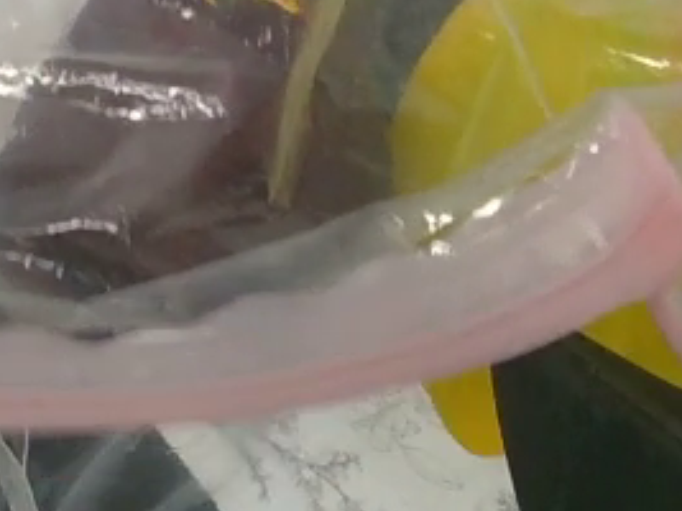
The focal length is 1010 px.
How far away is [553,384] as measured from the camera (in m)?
0.128

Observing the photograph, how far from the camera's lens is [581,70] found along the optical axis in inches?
6.84

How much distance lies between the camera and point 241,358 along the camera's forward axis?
10.7 cm

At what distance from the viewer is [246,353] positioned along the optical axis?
0.351ft

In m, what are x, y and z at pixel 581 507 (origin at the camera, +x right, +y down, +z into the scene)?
(0.027, 0.028, 0.119)

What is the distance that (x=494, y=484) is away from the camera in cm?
29.4

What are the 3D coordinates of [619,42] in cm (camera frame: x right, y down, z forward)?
(4.7, -3.6, 17.5)

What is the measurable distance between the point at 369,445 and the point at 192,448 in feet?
0.272

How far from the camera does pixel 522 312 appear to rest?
0.115 meters

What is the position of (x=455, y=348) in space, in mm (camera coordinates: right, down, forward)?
(12, 10, 112)

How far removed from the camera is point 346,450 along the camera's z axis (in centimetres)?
32.5

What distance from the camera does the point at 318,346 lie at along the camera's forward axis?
10.9 cm

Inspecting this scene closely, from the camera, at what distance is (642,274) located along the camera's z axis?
0.118 meters
